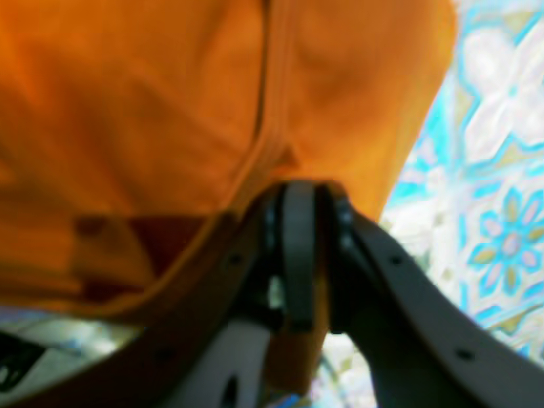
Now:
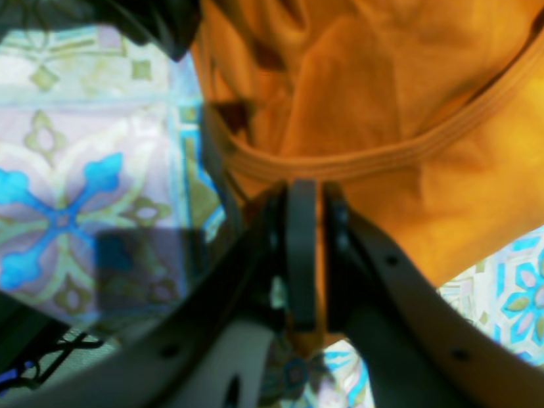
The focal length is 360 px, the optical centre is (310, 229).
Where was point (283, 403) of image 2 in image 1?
hidden
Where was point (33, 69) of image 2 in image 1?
out of view
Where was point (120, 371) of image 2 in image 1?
on the gripper
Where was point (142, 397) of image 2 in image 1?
on the gripper
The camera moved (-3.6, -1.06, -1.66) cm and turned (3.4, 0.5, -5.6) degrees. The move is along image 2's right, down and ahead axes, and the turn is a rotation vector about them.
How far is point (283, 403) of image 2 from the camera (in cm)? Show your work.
Same point in image 1: hidden, so can't triangulate
Estimated depth ≈ 18.5 cm
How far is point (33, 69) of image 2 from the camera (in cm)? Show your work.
Same point in image 1: out of view, so can't triangulate
Estimated depth ≈ 12.6 cm
